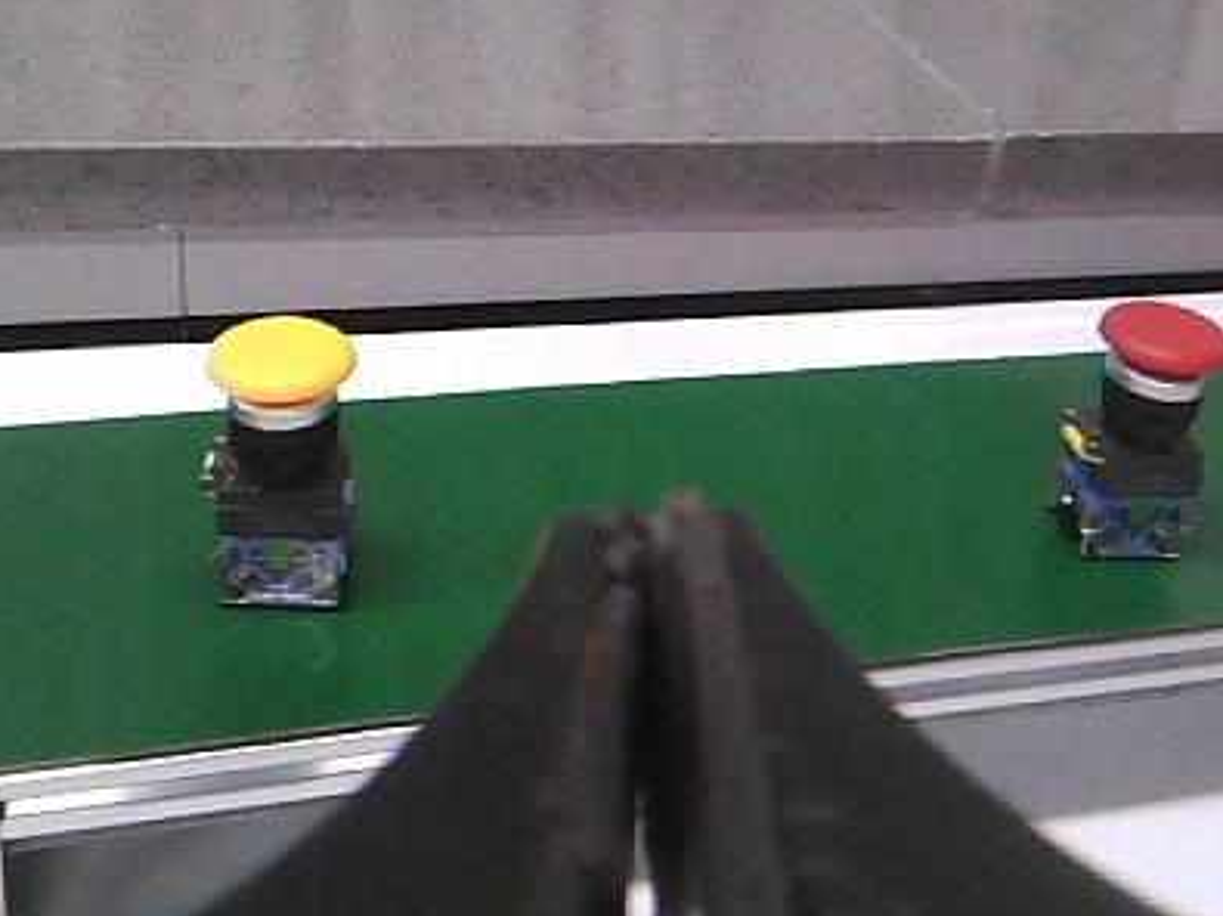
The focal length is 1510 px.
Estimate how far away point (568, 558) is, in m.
0.109
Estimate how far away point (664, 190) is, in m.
0.690
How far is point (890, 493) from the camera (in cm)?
49.2
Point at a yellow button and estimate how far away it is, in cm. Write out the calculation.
Position in the image: (274, 360)
Edges: (208, 362), (354, 362)
Span in pixels = 354 - 208 = 146 px
Actual span: about 3.8 cm
Depth = focal length * actual span / span in pixels = 1510 * 3.8 / 146 = 39.3 cm
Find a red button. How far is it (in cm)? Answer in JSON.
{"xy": [1162, 338], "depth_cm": 45.2}
